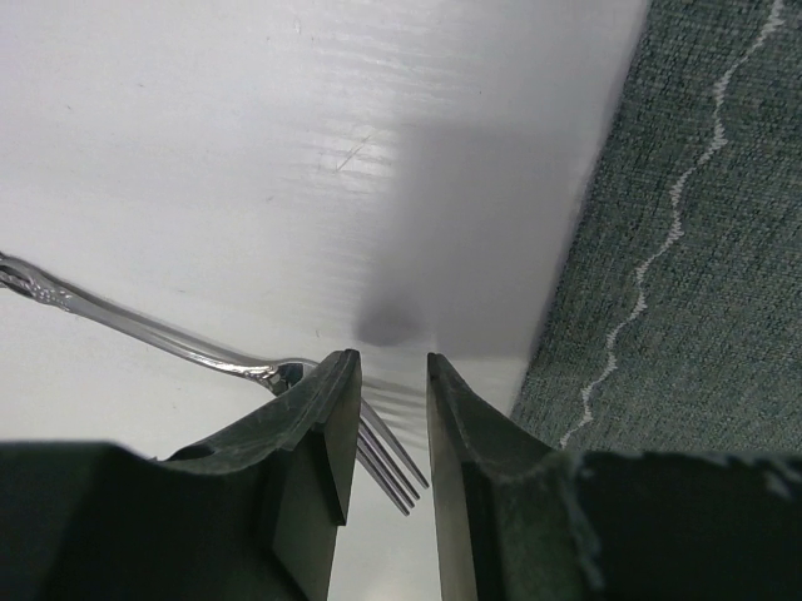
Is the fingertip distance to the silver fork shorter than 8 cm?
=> yes
